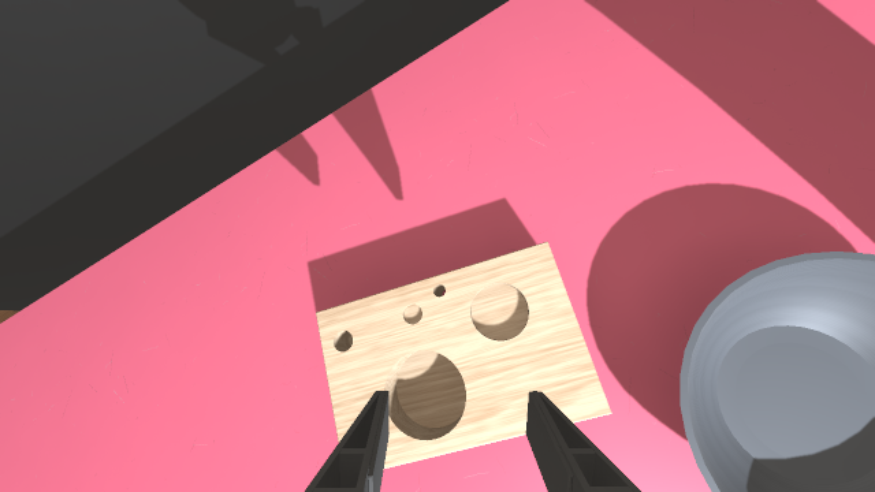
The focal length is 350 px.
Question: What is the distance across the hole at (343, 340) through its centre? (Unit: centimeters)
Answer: 1.1 cm.

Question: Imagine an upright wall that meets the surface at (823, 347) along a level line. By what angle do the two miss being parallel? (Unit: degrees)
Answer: 89°.

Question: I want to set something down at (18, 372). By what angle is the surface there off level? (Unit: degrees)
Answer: 0°.

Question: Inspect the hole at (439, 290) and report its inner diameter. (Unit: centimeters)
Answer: 0.7 cm.

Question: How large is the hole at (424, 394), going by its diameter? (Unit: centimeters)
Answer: 4.2 cm.

